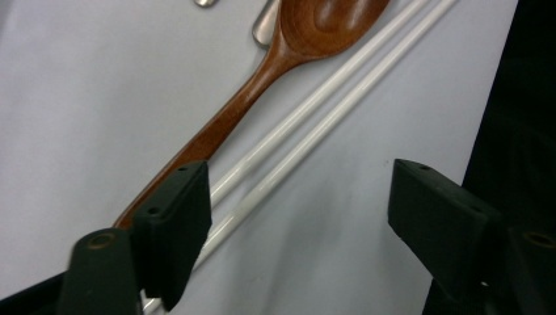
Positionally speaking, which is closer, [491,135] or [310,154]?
[310,154]

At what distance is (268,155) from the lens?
136 mm

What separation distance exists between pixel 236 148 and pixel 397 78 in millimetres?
83

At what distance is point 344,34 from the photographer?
126mm

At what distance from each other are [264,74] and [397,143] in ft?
0.23

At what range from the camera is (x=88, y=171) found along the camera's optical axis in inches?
5.55

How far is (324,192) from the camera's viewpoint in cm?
13.3

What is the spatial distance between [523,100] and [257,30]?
6.58 inches

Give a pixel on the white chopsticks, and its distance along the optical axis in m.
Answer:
(336, 113), 0.135 m

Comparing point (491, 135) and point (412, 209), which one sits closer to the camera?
point (412, 209)

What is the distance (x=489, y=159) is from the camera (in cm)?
17.1

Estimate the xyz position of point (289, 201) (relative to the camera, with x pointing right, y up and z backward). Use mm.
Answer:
(5, -20, -134)

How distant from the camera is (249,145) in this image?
0.448ft

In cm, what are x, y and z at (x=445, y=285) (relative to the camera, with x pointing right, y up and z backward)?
(4.4, -3.4, -7.5)

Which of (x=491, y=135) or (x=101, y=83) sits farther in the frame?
(x=491, y=135)

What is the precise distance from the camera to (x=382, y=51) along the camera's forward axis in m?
0.14

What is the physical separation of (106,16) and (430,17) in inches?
6.31

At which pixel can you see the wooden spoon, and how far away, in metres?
[262,72], 0.128 metres

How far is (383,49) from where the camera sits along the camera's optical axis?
13.5 cm
